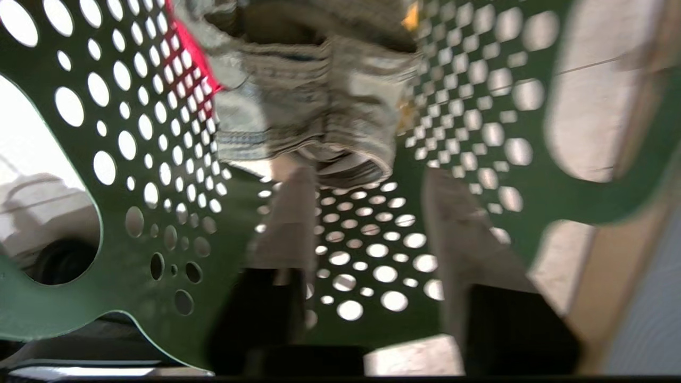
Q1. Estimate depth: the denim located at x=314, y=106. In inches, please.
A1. approximately 13.2 in

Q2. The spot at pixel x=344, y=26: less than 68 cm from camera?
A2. yes

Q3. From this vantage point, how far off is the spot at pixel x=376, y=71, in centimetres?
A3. approximately 31.9 cm

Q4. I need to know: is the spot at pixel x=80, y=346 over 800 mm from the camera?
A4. no

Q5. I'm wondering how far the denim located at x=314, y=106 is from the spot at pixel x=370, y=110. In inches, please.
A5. approximately 2.2 in

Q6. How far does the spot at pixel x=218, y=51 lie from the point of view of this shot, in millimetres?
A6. approximately 283 mm

